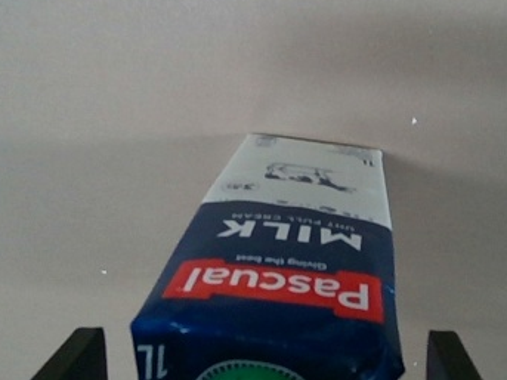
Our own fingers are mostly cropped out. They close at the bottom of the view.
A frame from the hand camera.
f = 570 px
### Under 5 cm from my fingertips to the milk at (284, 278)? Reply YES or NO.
YES

